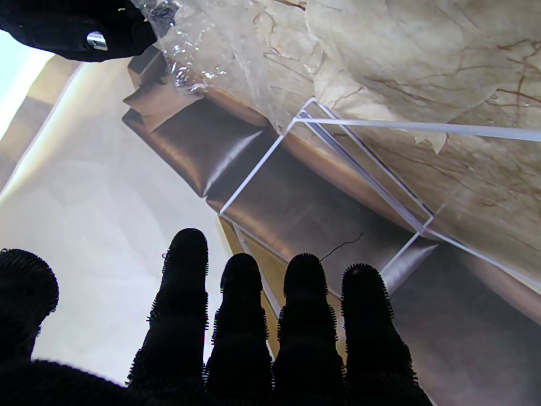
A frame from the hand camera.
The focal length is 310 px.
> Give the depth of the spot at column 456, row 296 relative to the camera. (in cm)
The depth is 46.3 cm.
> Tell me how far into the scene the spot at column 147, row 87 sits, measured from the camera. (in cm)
About 82.2 cm from the camera.
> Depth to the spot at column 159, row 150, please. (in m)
Looks like 0.738 m.
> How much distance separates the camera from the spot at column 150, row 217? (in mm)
I'd estimate 669 mm.
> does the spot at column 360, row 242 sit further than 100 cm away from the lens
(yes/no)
no
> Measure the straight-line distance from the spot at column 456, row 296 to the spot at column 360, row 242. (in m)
About 0.151 m, straight-line.
